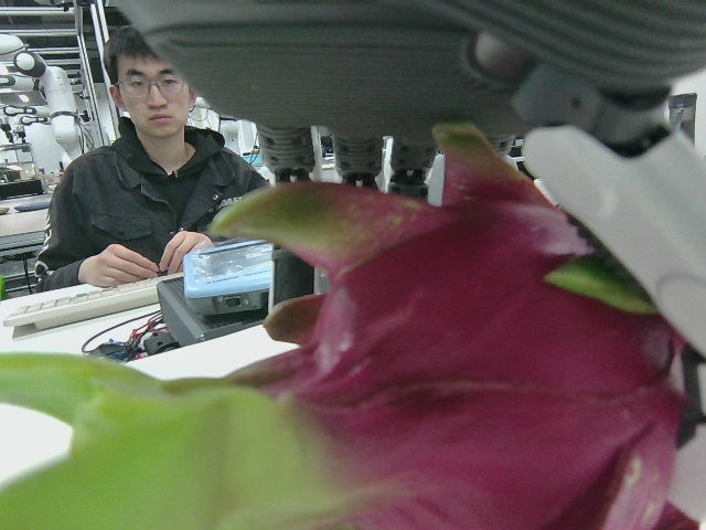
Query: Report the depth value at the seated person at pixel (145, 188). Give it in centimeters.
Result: 116.7
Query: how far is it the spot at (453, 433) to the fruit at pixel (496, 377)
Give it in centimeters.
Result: 1.3
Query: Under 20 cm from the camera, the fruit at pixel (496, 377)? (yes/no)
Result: yes
